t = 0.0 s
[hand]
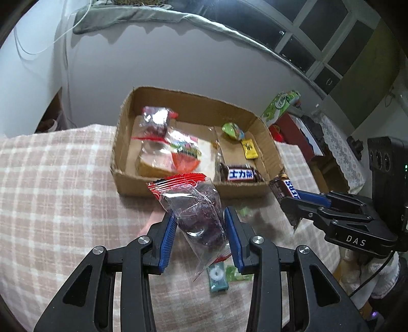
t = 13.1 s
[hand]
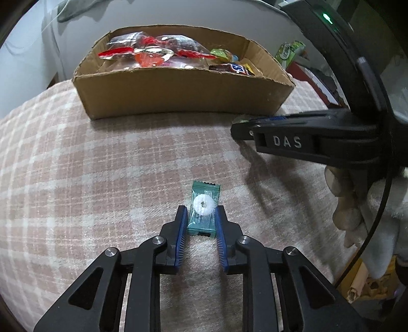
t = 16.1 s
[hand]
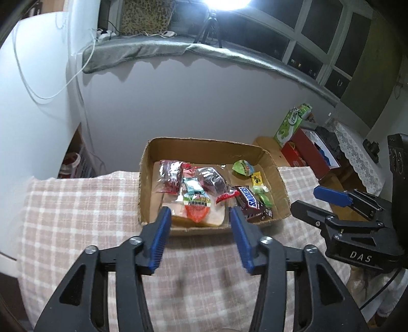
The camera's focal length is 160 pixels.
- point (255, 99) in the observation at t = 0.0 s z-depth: 78 centimetres
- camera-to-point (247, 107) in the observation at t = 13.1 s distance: 18 centimetres
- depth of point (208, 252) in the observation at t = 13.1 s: 12 centimetres
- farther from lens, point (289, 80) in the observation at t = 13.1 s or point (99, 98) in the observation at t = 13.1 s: Point (289, 80) in the observation at t = 13.1 s
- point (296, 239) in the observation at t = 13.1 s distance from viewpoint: 14 centimetres
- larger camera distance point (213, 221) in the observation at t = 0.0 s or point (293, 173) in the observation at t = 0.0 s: Point (293, 173) in the observation at t = 0.0 s
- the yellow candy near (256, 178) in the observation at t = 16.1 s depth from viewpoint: 33 centimetres
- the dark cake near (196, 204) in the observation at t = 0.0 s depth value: 10 centimetres
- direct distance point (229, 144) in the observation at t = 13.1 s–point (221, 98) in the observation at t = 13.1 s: 5 centimetres
